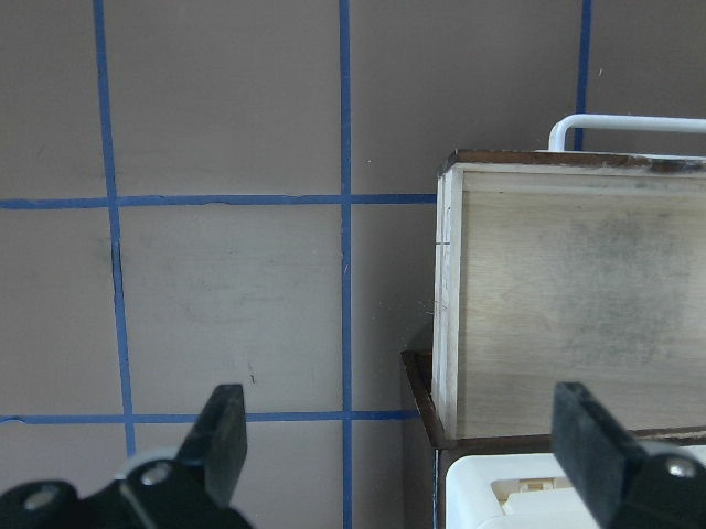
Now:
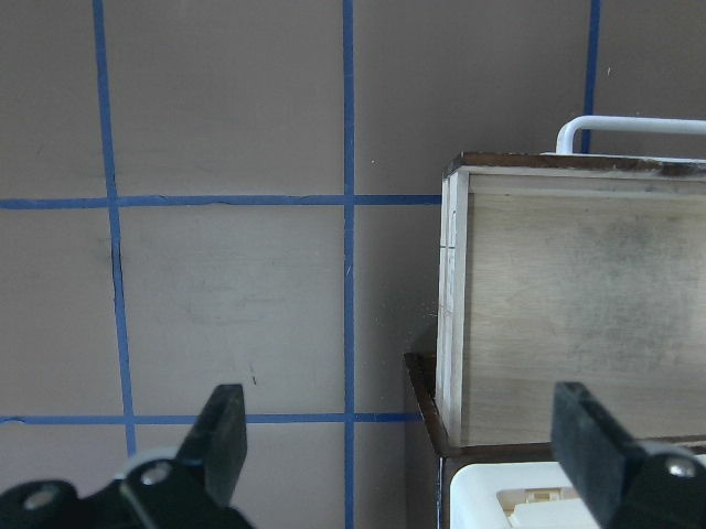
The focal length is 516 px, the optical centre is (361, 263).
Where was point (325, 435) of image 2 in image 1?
[324, 434]
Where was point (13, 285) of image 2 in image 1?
[14, 285]
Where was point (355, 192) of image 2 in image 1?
[352, 191]
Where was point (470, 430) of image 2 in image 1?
[466, 425]
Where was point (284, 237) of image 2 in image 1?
[281, 236]
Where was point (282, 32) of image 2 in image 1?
[280, 34]
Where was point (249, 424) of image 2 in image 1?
[249, 423]
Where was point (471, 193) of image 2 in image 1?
[466, 190]
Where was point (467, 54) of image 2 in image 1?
[461, 56]
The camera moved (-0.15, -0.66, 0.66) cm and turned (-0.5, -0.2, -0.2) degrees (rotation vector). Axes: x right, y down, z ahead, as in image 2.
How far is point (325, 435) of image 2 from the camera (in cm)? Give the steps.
Same point in image 1: (324, 434)
Lens distortion: small
Corrected for the turn = (324, 434) rotated by (0.5, 0.2, 0.2) degrees = (325, 429)
Parallax in y = 429 - 435 = -6 px, too small to triangulate
Depth by eye ~ 56.4 cm
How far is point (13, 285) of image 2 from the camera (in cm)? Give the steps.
Same point in image 1: (14, 285)
Lens distortion: small
Corrected for the turn = (14, 285) rotated by (0.5, 0.2, 0.2) degrees = (17, 279)
Parallax in y = 279 - 285 = -6 px, too small to triangulate
Depth by eye ~ 53.1 cm
